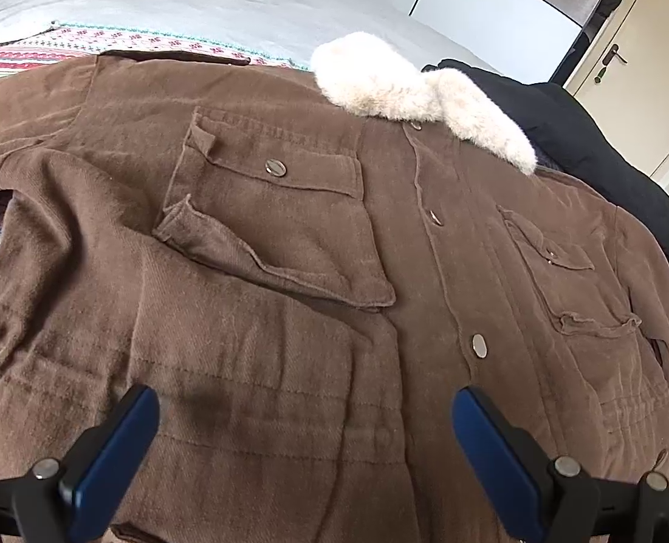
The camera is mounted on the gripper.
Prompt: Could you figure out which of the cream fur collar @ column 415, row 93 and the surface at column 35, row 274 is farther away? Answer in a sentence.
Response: The cream fur collar @ column 415, row 93 is further away.

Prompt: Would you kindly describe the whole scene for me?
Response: A brown jacket with a pale fluffy collar, flap pockets and metal buttons is spread out in front of a gripper with blue pads. Behind it are a patterned red and white fabric, a grey cover and a dark padded item. A light-coloured door with a handle is visible in the upper right corner.

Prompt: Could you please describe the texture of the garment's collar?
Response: The collar looks soft, fluffy and fur-like.

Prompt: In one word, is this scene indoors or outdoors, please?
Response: Indoors

